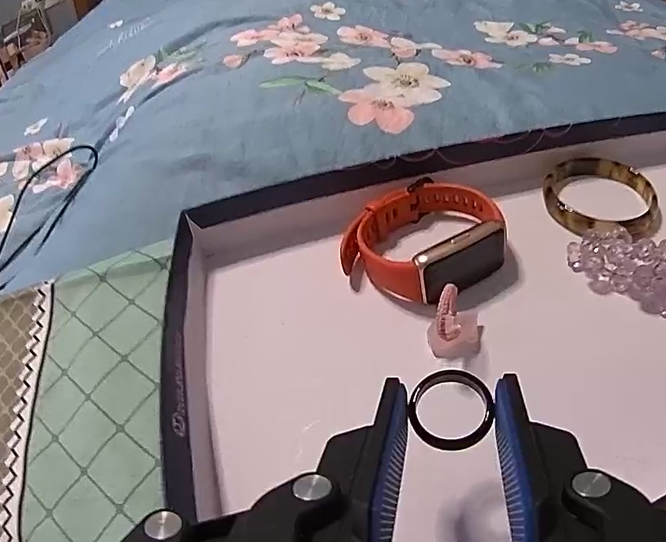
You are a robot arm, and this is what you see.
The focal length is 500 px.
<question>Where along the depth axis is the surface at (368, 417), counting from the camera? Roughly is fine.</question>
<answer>17 cm</answer>
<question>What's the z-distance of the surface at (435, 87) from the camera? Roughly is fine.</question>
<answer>50 cm</answer>
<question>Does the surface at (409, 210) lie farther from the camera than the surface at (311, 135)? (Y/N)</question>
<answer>N</answer>
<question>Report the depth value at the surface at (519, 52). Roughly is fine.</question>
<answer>62 cm</answer>
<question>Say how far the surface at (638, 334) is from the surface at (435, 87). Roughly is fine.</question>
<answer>40 cm</answer>
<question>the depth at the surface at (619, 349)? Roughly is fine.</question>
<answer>17 cm</answer>
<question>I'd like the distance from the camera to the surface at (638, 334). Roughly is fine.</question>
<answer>17 cm</answer>
